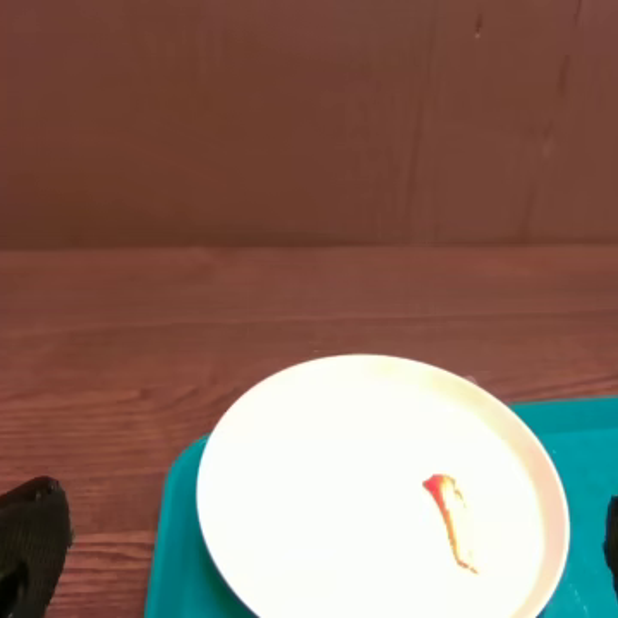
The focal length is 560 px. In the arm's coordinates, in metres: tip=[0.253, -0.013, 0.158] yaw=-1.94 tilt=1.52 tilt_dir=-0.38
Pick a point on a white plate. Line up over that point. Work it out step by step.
White plate: at (330, 440)
Spot straight below the gripper: below the image
Error right in the image ≈ 0.003 m
Error up in the image ≈ 0.181 m
Image right, in the arm's axes = (cos(yaw), sin(yaw)) = (cos(-1.94), sin(-1.94)) = (-0.361, -0.933)
Image up, in the arm's axes = (-sin(yaw), cos(yaw)) = (0.933, -0.361)
Move = error right * image right + error up * image up = 0.003 * (-0.361, -0.933) + 0.181 * (0.933, -0.361) = (0.168, -0.068) m
Goal = tip + move = (0.253, -0.013) + (0.168, -0.068) = (0.421, -0.081) m
Distance to move = sqrt(0.168^2 + (-0.068)^2) = 0.181 m
Lined up to begin with (within 0.02 m)? 0.181 >= 0.02, so no
